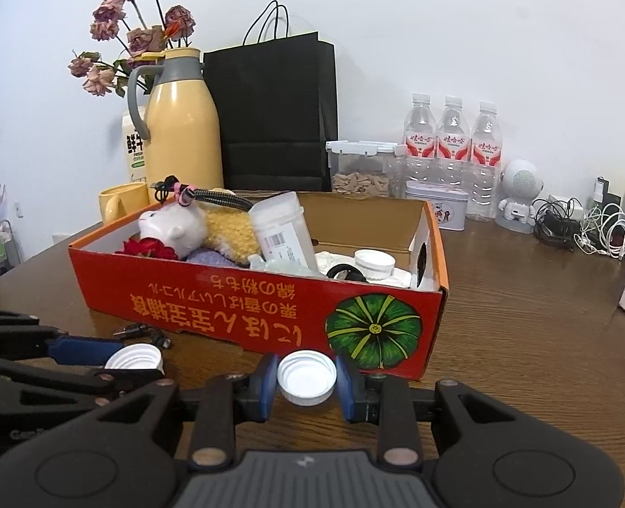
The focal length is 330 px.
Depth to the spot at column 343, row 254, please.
39.5 centimetres
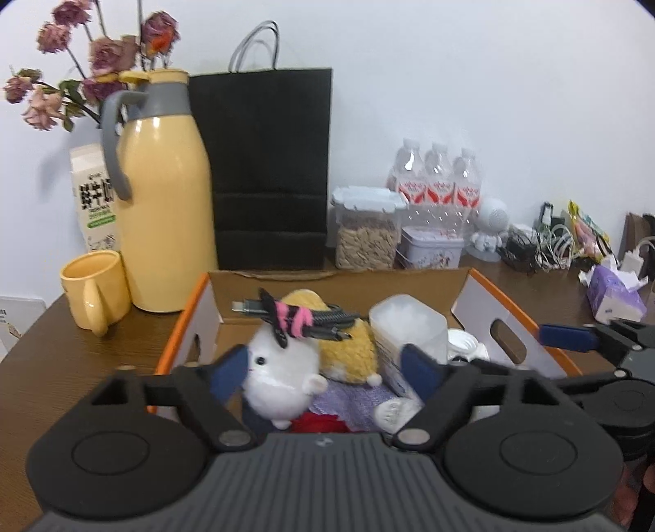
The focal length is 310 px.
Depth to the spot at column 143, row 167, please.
28.6 centimetres
